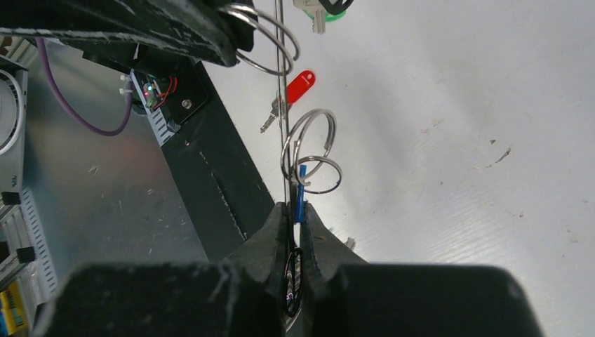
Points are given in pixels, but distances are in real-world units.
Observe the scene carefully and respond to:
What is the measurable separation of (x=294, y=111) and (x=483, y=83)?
20.0cm

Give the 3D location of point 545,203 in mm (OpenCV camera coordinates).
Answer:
(220, 29, 266)

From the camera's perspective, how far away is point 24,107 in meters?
0.57

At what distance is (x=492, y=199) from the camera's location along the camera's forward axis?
11.12 inches

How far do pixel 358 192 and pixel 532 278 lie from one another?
173 mm

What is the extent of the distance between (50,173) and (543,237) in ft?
2.46

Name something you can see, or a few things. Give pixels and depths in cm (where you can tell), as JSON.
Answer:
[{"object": "wire", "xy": [281, 105]}, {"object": "table", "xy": [421, 182], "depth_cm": 30.8}]

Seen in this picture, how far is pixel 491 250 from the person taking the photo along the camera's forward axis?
28.1 cm

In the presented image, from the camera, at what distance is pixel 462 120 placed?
0.30 m

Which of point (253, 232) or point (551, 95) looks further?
point (253, 232)

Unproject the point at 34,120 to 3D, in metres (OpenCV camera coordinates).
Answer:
(-0.521, -0.100, 0.592)

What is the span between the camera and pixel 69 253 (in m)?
0.53

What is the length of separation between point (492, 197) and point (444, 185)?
43mm

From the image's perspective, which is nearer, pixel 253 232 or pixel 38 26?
pixel 38 26

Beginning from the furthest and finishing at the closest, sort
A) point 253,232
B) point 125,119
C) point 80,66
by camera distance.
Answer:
point 80,66, point 125,119, point 253,232

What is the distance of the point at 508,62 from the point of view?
0.927 feet

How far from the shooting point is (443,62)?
0.30 metres

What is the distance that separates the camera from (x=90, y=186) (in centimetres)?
51.5
